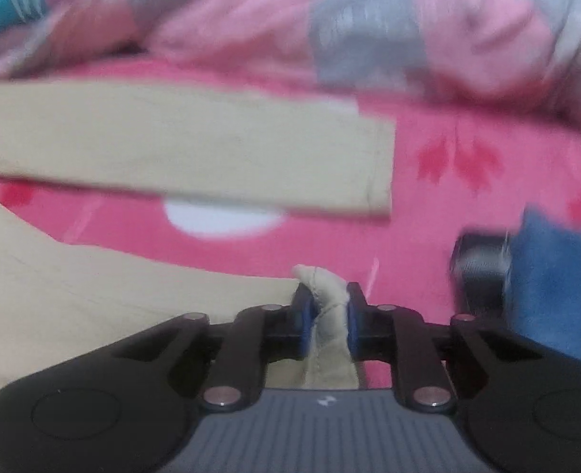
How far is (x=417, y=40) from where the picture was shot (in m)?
0.353

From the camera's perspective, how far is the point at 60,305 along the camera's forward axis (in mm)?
165

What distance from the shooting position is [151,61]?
0.498 metres

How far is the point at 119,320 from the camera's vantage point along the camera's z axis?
15.8cm

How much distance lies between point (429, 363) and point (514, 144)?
15.62 inches

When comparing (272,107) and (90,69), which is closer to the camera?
(272,107)

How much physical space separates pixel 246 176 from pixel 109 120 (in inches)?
7.81

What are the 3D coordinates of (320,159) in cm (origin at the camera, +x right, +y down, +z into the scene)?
(2.5, -6.5, 29.7)

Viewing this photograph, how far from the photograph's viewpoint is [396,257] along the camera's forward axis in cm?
22.6

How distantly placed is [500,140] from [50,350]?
46.1 cm

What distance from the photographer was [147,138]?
0.318 metres

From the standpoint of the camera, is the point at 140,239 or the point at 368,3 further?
the point at 368,3

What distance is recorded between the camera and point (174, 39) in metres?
0.478

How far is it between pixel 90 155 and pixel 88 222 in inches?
3.72

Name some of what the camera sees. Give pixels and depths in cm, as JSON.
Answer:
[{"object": "pink bedsheet", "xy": [439, 219], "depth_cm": 25.6}]

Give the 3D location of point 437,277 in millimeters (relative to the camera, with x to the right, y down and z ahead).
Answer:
(93, 27, 214)

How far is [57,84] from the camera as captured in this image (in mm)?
419

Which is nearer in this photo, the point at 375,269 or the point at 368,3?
the point at 375,269
